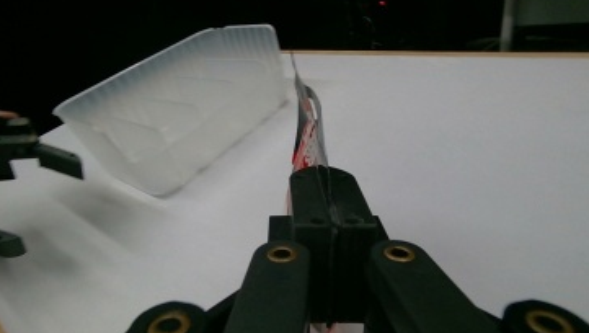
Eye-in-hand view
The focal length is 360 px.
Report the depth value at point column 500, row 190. Relative to the camera, point column 500, row 190 sits at a depth of 0.261 m.
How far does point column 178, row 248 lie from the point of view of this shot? The camera sees point column 178, row 248 at a depth of 0.291 m.
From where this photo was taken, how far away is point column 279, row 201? The z-distance from the camera to point column 279, row 201 is 0.310 m.
